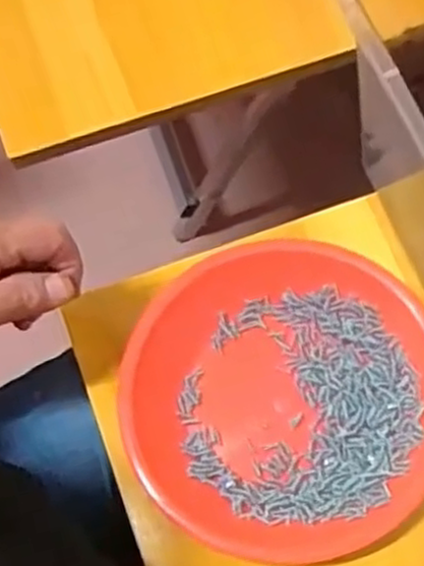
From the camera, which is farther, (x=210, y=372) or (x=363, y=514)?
(x=210, y=372)

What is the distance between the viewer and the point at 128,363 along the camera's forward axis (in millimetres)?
467

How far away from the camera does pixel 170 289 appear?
18.62 inches

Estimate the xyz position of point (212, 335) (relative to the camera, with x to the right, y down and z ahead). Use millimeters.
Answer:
(1, 35, 471)

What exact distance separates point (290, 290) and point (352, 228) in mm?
77

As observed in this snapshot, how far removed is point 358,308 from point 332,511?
129 mm

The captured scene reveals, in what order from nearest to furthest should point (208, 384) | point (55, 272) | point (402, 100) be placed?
point (402, 100) → point (55, 272) → point (208, 384)

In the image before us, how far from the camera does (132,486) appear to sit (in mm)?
436

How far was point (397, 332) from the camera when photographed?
0.450 m

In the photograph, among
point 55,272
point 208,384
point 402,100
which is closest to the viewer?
point 402,100

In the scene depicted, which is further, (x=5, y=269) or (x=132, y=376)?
(x=132, y=376)

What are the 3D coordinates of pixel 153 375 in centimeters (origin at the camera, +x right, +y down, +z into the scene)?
(-3.6, 5.9, 46.1)

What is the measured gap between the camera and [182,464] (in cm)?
43.7

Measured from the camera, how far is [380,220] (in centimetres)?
51.4

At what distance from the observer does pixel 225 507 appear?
1.376ft

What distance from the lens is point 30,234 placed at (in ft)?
1.294

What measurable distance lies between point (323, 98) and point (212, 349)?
0.482 meters

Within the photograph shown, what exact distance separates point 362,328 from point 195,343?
107 mm

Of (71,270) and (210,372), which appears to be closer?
(71,270)

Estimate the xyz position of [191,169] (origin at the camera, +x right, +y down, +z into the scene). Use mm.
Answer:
(-24, -144, 1012)

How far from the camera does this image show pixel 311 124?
2.936ft

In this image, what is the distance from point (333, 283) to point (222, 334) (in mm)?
78

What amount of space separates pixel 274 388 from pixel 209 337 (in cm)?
5.4
